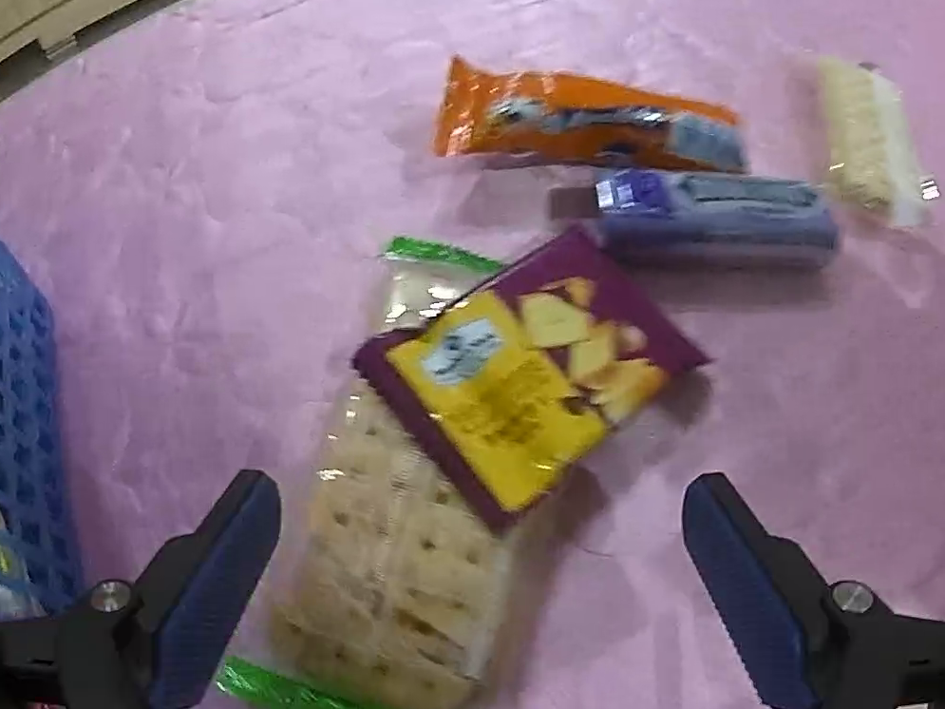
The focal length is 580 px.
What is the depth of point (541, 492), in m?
0.13
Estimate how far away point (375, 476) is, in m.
0.14
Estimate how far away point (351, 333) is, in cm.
16.8
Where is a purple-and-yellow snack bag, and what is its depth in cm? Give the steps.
Position in the image: (531, 363)
Endpoints: (470, 290), (597, 445)
Size in pixels = sqrt((597 - 470)^2 + (445 - 290)^2) = 200 px
True size: about 5.0 cm
Depth = focal length * true size / size in pixels = 580 * 5.0 / 200 = 14.5 cm
